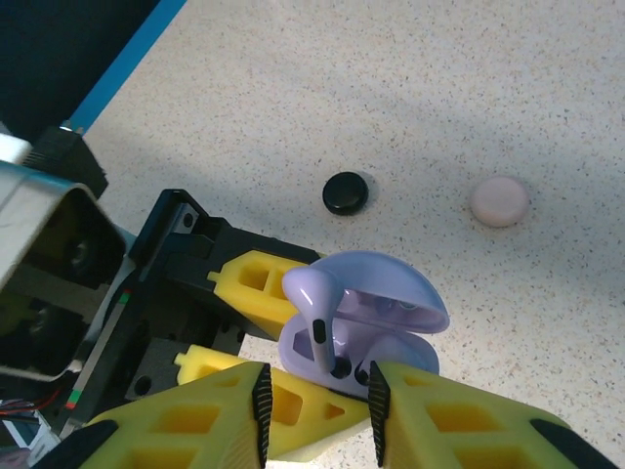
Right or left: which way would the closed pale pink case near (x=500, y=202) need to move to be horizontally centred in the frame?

left

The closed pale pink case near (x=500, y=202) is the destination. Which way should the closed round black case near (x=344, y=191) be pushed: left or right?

right

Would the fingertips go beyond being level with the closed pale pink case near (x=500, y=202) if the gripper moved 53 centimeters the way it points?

yes

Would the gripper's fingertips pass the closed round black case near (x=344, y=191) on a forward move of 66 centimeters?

yes

